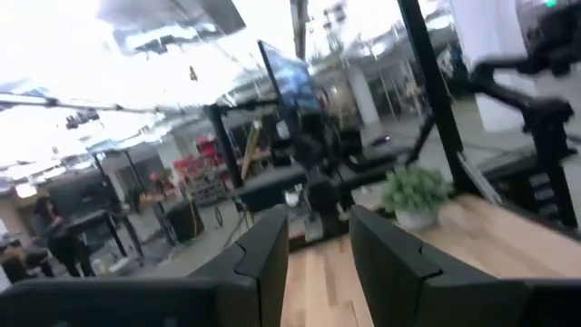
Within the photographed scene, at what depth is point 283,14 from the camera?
3.81 metres

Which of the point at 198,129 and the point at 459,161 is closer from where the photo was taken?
the point at 459,161

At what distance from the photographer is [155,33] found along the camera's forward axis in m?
3.81

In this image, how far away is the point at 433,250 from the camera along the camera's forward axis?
0.07 meters

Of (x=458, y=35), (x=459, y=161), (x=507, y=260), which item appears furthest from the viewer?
(x=458, y=35)

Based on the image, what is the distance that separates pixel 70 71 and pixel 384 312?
4.75 m

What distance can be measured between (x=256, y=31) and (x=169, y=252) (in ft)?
9.90

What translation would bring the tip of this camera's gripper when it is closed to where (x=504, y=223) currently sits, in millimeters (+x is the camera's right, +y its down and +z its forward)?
(329, 73, 358)

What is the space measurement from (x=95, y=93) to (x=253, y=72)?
210.8 centimetres

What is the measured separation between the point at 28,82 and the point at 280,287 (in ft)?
16.21

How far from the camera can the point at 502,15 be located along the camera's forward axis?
2527mm

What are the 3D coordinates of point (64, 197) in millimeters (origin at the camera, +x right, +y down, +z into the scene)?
(-2777, 380, 3541)

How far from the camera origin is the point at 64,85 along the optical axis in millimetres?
3724

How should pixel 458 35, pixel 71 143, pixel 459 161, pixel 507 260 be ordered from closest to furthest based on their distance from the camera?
1. pixel 507 260
2. pixel 459 161
3. pixel 458 35
4. pixel 71 143

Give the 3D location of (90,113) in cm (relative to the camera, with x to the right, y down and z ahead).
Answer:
(-271.8, -71.4, 390.5)

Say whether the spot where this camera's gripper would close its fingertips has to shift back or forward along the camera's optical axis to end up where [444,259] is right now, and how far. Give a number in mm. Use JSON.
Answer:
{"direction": "back", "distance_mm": 43}

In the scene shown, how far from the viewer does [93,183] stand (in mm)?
3649

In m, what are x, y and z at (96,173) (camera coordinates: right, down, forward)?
(-2.469, 0.095, 3.665)

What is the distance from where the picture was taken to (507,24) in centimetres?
250.8

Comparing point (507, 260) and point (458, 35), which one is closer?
point (507, 260)

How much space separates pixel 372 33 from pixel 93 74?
3637mm

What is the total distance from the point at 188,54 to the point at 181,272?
2.77 metres

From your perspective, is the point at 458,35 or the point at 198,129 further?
the point at 198,129

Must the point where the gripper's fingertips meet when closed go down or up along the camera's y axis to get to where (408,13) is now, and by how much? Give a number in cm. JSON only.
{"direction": "up", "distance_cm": 39.2}

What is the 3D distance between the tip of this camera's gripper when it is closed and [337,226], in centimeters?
59.2

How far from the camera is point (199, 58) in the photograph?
394.8 cm

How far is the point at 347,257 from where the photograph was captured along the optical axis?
1.820 feet
